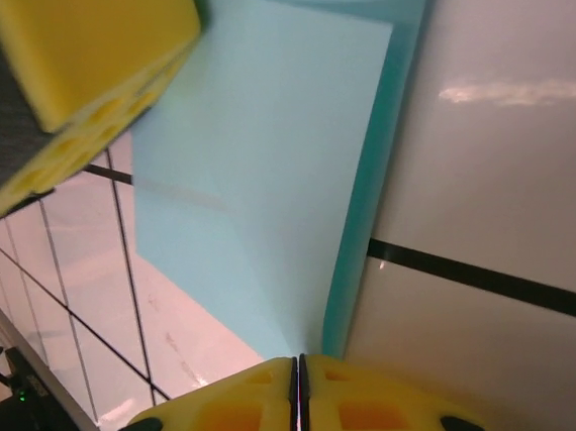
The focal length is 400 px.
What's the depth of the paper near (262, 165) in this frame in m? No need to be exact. It's about 0.10 m away.
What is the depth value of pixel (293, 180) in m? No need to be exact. Roughly 0.09 m from the viewpoint.
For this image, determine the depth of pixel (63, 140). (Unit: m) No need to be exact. Depth: 0.08 m.
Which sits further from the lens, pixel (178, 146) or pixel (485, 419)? Pixel (178, 146), it's more distant.
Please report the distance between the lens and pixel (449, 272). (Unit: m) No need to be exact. About 0.07 m.
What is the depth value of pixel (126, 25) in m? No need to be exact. It's roughly 0.08 m from the lens.
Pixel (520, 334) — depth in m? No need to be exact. Roughly 0.06 m from the viewpoint.
